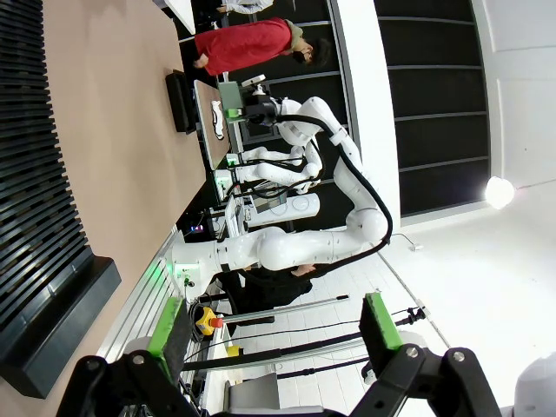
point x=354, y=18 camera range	3.95m
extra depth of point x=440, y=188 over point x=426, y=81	0.70m
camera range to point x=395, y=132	4.81m
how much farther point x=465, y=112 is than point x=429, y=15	0.65m
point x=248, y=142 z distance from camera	4.90m
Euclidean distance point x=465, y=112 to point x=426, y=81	0.99m
